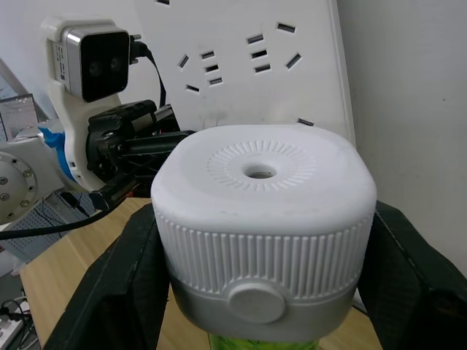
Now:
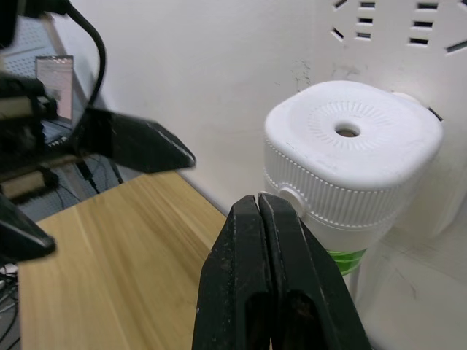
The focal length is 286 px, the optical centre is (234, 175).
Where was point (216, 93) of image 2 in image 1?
hidden
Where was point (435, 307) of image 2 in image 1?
hidden
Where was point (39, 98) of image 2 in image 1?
moved
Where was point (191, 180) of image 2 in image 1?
hidden
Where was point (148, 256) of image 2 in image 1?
hidden
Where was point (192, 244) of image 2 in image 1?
hidden
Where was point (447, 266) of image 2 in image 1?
hidden
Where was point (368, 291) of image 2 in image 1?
hidden
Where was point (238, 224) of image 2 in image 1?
on the gripper
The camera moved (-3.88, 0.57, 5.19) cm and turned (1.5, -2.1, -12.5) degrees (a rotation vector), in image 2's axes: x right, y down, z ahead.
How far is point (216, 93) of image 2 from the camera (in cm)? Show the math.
Match in image 1: hidden, so can't triangulate
Estimated depth ≈ 31.4 cm
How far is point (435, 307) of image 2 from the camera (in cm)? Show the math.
Match in image 1: hidden, so can't triangulate
Estimated depth ≈ 20.0 cm
